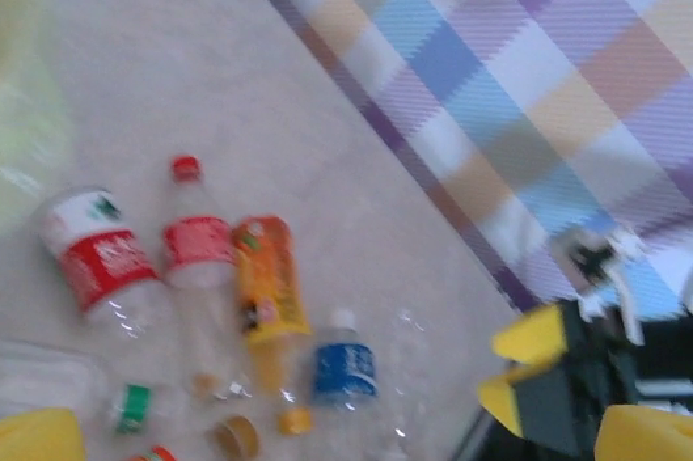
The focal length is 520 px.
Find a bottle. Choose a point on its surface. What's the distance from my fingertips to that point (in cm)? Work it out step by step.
Where the fingertips would meet: at (338, 434), depth ~ 9.3 cm
Bottle: at (198, 235), depth ~ 45.5 cm
Forward = object depth - fingertip depth = 45.5 - 9.3 = 36.2 cm
Right of the fingertips ~ -12.1 cm
Down from the fingertips ~ -4.0 cm
Straight-line distance = sqrt(forward**2 + right**2 + down**2) = sqrt(36.2**2 + (-12.1)**2 + (-4.0)**2) = 38.4 cm
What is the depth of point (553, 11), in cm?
65.1
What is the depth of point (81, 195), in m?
0.410
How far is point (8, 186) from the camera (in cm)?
20.1
